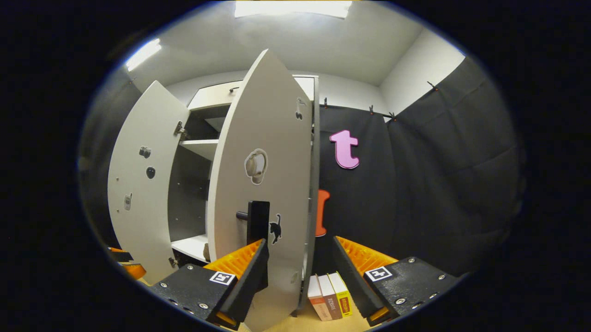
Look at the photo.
which is deeper point (x=307, y=226) or point (x=392, y=231) point (x=392, y=231)
which is deeper point (x=257, y=112) or point (x=334, y=215) point (x=334, y=215)
which is deeper point (x=304, y=117) or point (x=358, y=167) point (x=358, y=167)
